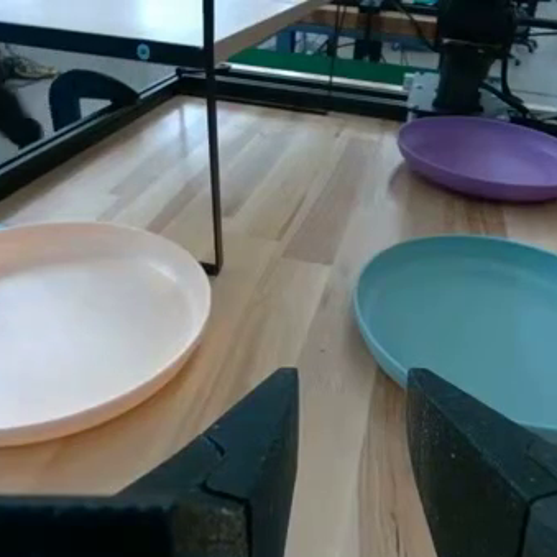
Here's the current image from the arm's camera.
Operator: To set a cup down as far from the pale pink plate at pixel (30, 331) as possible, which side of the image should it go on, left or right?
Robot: Right
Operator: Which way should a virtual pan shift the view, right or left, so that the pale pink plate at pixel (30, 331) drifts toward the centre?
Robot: Left
